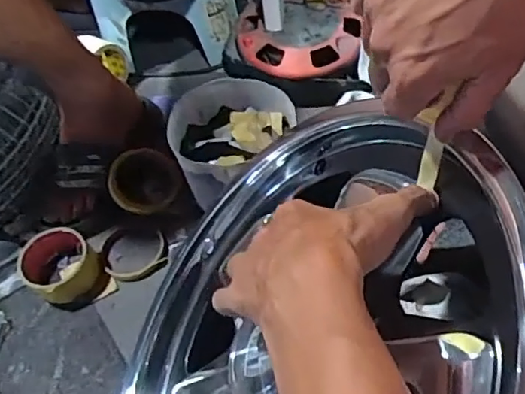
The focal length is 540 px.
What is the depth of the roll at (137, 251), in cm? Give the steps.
Opposite edges: (101, 253), (168, 253)
Real size ≈ 9.0 cm
Size in the image = 168 - 101 = 67 px
Distance = focal length * real size / size in the image = 540 * 9.0 / 67 = 72.5 cm
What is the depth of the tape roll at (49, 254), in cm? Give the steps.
Opposite edges: (33, 236), (83, 296)
Real size ≈ 10.1 cm
Size in the image = sqrt((83 - 33)^2 + (296 - 236)^2) = 78 px
Distance = focal length * real size / size in the image = 540 * 10.1 / 78 = 69.9 cm
